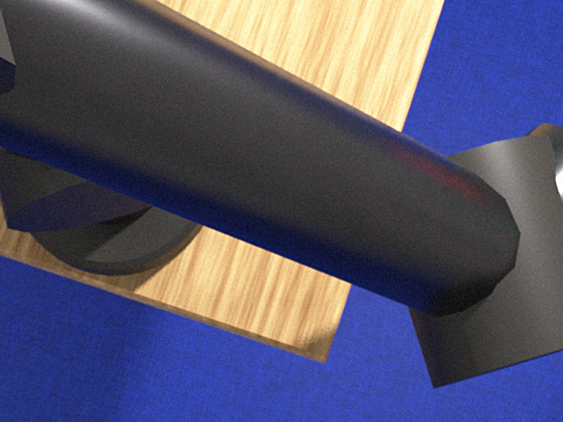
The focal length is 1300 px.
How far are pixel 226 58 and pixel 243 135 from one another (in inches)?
1.19

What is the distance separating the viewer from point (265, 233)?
20.85 inches

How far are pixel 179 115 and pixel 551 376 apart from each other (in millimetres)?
1220

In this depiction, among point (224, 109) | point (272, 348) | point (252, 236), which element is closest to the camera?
point (224, 109)

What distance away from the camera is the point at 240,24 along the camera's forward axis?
826mm

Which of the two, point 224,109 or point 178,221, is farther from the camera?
point 178,221

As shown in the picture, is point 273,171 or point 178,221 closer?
point 273,171

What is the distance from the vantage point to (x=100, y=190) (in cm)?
60.2

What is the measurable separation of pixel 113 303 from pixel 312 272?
0.855 m

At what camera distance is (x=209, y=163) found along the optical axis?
487mm

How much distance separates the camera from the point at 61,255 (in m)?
0.765

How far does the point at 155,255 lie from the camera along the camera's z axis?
765 millimetres

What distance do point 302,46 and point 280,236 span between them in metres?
0.314

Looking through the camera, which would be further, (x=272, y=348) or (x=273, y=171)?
(x=272, y=348)

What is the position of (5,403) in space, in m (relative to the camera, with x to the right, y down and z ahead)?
(-0.339, 0.236, 1.593)

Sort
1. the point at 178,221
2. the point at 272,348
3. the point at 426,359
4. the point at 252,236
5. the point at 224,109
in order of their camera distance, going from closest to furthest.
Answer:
the point at 224,109
the point at 252,236
the point at 426,359
the point at 178,221
the point at 272,348

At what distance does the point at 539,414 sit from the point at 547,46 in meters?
0.474

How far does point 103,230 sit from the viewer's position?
2.510 feet

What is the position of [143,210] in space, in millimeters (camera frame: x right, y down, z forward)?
(-80, 0, 758)

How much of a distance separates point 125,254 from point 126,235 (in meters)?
0.012

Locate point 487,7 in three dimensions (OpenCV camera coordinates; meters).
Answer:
(0.270, -0.266, 1.695)

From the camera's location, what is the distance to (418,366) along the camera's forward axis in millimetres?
1608

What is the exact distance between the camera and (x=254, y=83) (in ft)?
1.638
